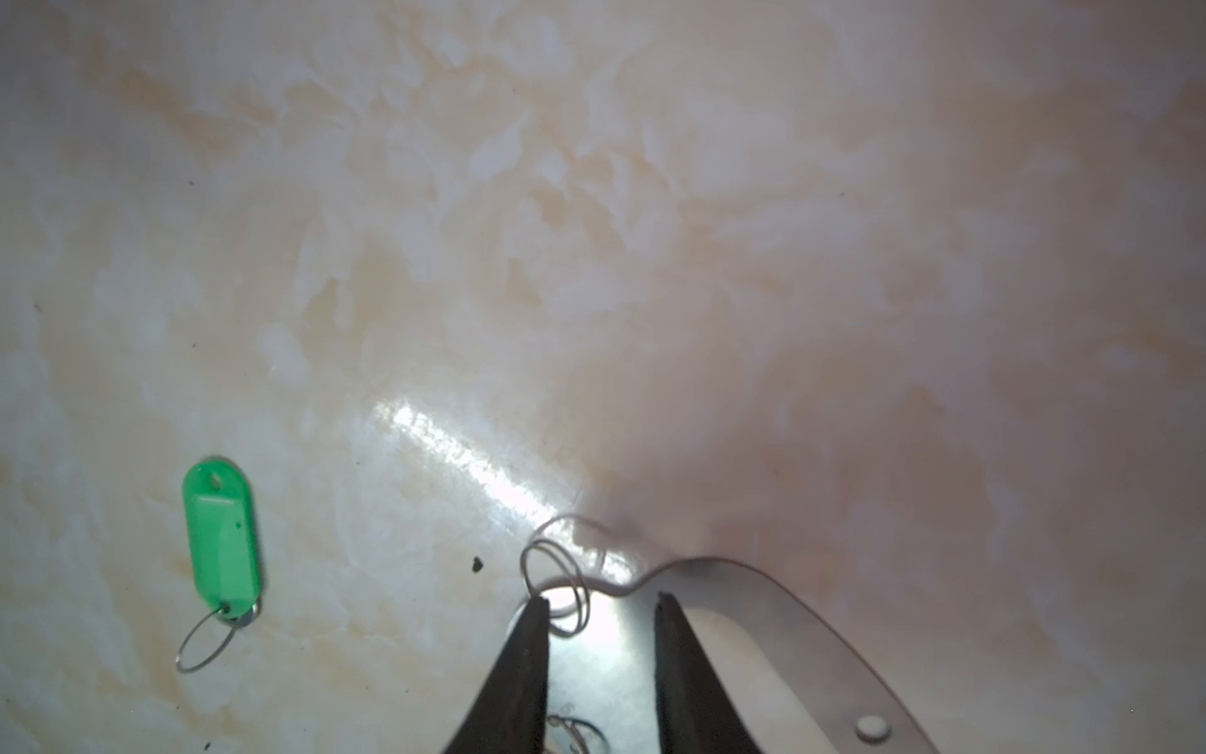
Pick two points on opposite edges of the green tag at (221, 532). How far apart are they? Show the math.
Physical size ≈ 5.1 cm
Endpoints: (212, 457), (233, 619)
Apparent size = sqrt((233 - 212)^2 + (619 - 457)^2) = 163 px
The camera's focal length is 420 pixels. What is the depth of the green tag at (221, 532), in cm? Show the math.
Distance from the camera = focal length * physical size / apparent size = 420 * 5.1 / 163 = 13.1 cm
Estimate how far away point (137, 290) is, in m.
0.123
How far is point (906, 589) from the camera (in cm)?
9.9
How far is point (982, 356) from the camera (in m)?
0.087
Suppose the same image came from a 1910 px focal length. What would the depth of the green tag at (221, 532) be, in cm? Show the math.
Distance from the camera = focal length * physical size / apparent size = 1910 * 5.1 / 163 = 59.8 cm
